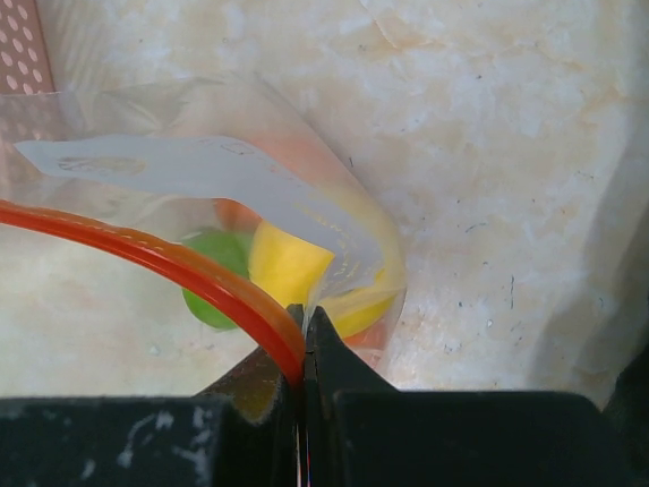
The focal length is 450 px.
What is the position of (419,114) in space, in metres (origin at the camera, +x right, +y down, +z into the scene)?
(0.069, -0.093, 0.324)

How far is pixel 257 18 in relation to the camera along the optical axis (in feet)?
1.061

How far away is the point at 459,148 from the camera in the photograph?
32.4cm

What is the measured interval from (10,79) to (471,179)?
0.313 m

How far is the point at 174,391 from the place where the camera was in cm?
33.6

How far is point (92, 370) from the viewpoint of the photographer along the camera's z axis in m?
0.337

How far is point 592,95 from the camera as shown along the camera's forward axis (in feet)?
1.052

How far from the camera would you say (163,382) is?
1.103ft

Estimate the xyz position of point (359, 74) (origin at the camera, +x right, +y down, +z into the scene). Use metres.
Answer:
(0.025, -0.123, 0.323)

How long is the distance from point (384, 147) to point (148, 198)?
6.97 inches

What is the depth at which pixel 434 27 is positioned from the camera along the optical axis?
32.1cm

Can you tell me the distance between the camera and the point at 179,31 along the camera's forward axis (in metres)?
0.325

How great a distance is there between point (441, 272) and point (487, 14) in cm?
18.9

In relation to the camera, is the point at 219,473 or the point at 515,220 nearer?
the point at 219,473

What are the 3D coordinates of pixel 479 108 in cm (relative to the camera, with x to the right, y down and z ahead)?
(11.2, -9.8, 32.3)

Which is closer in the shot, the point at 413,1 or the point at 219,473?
the point at 219,473

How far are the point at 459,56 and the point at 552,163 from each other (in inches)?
4.05

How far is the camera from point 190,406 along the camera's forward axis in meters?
0.033

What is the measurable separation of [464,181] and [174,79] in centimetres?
22.6

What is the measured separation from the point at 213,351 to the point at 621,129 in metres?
0.341

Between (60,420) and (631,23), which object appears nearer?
(60,420)
